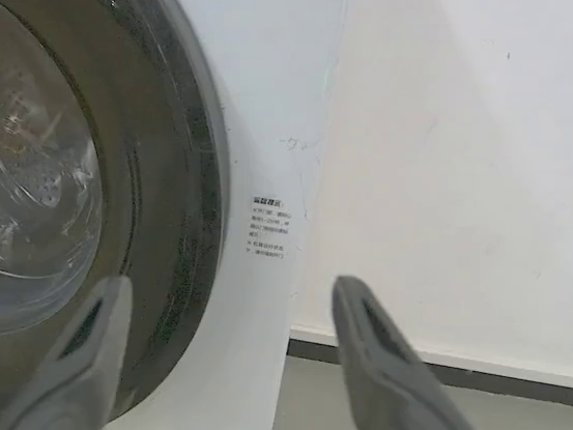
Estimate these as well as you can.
point (396, 172) vs point (263, 318) nearer: point (263, 318)
point (237, 344) vs point (552, 301) nearer: point (237, 344)
point (477, 248) vs point (234, 303) nearer: point (234, 303)
